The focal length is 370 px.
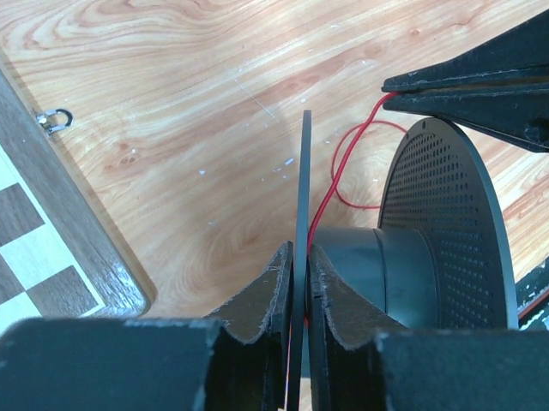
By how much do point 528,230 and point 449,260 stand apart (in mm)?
279

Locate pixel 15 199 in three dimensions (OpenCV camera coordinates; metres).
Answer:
(-0.161, -0.004, 0.243)

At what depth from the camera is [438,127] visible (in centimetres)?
15.8

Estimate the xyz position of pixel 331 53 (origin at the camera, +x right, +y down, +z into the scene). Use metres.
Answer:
(0.050, -0.132, 0.320)

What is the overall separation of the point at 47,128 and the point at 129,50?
82 millimetres

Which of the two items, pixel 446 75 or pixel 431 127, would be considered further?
pixel 431 127

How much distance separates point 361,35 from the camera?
327 millimetres

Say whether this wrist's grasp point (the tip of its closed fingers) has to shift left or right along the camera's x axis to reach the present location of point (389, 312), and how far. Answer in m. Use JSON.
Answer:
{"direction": "right", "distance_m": 0.039}

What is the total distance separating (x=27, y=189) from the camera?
0.245 metres

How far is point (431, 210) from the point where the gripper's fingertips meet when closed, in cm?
6.4

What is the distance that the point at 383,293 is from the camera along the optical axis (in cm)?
15.8

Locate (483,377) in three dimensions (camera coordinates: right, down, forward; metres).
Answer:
(0.018, 0.015, 0.031)

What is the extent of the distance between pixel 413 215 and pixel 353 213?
132 millimetres

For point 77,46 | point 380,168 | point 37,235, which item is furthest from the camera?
point 380,168

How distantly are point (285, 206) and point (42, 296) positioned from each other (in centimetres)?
17.5

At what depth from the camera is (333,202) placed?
31.1 centimetres

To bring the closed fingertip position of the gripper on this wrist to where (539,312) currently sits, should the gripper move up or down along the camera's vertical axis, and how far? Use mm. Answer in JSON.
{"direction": "down", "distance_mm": 88}

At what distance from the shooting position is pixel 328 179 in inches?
12.27

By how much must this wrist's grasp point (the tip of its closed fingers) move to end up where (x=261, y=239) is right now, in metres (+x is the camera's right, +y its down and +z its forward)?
(-0.020, 0.008, 0.149)

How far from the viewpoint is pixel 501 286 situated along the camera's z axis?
0.108 meters

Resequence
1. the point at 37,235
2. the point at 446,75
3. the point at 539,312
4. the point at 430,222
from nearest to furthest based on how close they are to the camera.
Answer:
the point at 446,75 < the point at 430,222 < the point at 37,235 < the point at 539,312

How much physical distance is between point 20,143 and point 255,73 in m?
0.171

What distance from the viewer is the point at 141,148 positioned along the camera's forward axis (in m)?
0.284

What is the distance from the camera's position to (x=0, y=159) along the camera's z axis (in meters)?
0.243

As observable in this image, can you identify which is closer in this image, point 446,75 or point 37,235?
point 446,75

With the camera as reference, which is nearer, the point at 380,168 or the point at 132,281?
the point at 132,281

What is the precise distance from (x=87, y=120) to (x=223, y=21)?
0.425 feet
